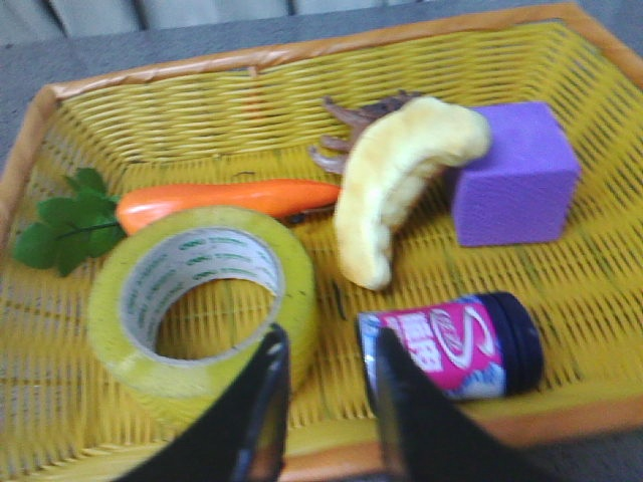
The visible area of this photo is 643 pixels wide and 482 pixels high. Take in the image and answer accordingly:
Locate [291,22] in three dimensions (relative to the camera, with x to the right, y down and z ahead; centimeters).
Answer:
(-3.6, -22.0, 52.4)

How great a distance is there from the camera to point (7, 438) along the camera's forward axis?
0.217m

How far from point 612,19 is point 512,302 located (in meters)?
0.400

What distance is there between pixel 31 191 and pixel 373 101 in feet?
0.783

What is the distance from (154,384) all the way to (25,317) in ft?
0.304

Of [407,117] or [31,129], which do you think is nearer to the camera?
[407,117]

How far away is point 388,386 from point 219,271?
0.228m

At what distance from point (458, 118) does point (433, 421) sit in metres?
0.205

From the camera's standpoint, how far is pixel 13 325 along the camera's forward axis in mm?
249

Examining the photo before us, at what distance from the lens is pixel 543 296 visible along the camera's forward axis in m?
0.285

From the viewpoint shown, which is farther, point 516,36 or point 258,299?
point 516,36

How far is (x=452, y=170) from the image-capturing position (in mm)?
297

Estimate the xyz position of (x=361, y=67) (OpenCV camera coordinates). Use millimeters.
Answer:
(26, -121, 366)

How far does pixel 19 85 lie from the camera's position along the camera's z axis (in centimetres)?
47.5

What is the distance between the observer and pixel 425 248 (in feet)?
1.032

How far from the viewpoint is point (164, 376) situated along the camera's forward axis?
0.219 metres

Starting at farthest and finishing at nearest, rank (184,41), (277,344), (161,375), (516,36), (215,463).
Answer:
(184,41)
(516,36)
(161,375)
(277,344)
(215,463)

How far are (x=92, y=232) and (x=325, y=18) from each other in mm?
347

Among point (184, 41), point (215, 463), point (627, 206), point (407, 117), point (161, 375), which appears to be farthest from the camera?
point (184, 41)

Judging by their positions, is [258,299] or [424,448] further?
[258,299]

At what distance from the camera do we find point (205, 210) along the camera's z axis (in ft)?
0.924

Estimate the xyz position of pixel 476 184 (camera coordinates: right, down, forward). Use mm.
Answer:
(84, -26, 273)

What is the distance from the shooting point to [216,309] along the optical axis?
0.977 ft
